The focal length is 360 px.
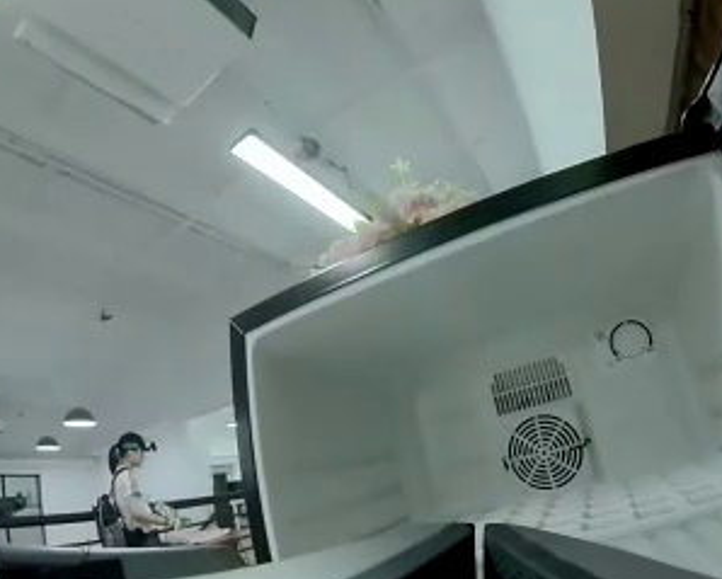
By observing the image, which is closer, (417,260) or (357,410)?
(417,260)

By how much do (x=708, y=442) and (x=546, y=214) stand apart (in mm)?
286

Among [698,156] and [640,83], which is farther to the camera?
[640,83]

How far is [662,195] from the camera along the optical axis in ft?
0.557

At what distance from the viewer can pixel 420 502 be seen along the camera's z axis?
384 millimetres

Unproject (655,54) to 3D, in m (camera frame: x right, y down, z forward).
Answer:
(0.301, -0.287, 0.299)

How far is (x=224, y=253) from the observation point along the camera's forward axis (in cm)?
389.5

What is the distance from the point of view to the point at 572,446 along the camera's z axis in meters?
0.307

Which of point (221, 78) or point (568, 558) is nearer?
point (568, 558)

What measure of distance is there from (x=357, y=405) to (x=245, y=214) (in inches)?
130.65

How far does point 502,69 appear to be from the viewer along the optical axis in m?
2.073

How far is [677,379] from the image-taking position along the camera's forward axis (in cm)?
26.1

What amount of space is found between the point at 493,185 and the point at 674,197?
10.698 ft

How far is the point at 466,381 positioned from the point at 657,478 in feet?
0.767

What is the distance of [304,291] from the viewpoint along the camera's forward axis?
29.4 centimetres

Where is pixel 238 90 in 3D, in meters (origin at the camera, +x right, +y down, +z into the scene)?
(-0.775, -1.185, 2.208)

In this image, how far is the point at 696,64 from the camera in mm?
297

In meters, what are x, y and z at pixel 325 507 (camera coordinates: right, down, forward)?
(-0.041, 0.190, 0.299)

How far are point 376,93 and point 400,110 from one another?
0.212 meters

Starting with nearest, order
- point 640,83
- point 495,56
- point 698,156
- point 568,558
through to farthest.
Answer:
point 568,558 → point 698,156 → point 640,83 → point 495,56

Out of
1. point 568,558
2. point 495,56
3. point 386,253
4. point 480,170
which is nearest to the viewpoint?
point 568,558

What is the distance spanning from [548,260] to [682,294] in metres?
0.168

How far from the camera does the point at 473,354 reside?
39.4 centimetres
